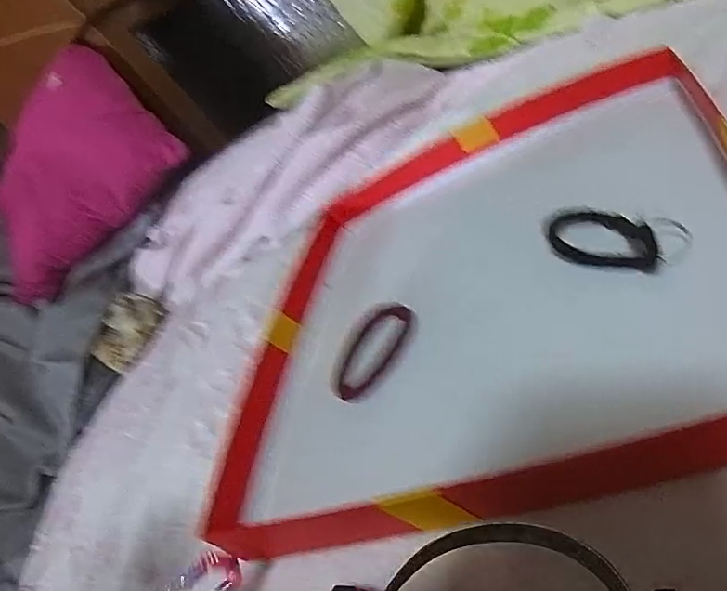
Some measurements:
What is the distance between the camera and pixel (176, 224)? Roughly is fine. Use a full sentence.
In this image, the depth of pixel (176, 224) is roughly 30 inches.

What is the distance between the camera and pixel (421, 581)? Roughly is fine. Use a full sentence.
In this image, the depth of pixel (421, 581) is roughly 7 inches.

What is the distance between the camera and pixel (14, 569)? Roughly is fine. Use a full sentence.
In this image, the depth of pixel (14, 569) is roughly 24 inches.

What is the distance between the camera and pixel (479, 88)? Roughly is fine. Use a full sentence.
In this image, the depth of pixel (479, 88) is roughly 22 inches.

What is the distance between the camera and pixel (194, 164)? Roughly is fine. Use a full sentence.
In this image, the depth of pixel (194, 164) is roughly 37 inches.

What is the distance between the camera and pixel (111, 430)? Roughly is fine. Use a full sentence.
In this image, the depth of pixel (111, 430) is roughly 23 inches.

